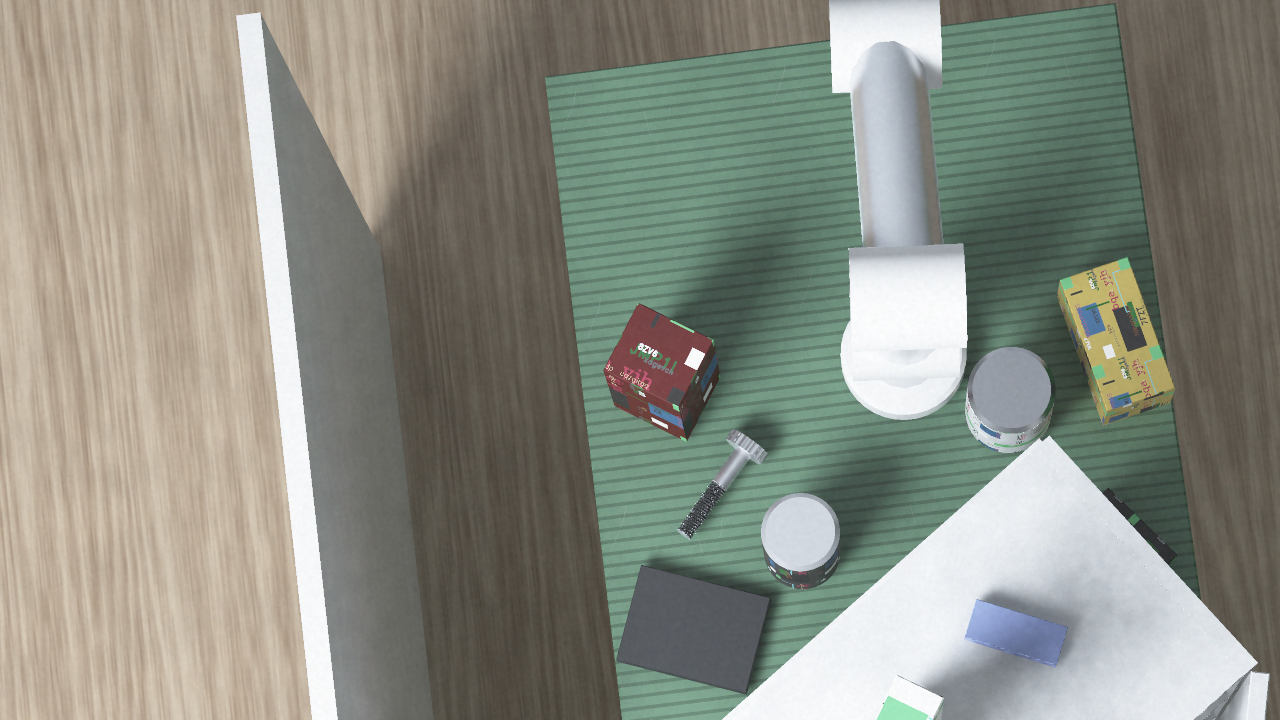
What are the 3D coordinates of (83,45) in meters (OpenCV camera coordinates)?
(-0.572, -0.323, 4.933)

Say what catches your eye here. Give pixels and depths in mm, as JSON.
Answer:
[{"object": "can", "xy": [801, 540], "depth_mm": 3996}]

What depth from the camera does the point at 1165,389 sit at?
405.0 centimetres

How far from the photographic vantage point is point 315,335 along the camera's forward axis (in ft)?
13.271

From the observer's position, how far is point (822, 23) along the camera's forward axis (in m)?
4.899

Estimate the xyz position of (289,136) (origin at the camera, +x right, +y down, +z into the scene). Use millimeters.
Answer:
(-295, -188, 4039)

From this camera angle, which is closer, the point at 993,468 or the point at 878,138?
the point at 878,138

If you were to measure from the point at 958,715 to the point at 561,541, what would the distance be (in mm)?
1347

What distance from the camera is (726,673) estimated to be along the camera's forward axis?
13.390 ft

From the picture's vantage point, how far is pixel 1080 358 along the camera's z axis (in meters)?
4.122

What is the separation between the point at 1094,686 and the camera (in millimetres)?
3508

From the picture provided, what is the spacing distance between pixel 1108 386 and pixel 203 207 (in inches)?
47.41

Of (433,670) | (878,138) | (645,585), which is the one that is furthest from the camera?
(433,670)

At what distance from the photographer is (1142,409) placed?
410.7cm

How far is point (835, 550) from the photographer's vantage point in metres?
3.998

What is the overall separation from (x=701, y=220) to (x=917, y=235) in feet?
1.526

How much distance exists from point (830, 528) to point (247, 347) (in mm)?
1045

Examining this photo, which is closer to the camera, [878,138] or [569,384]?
[878,138]
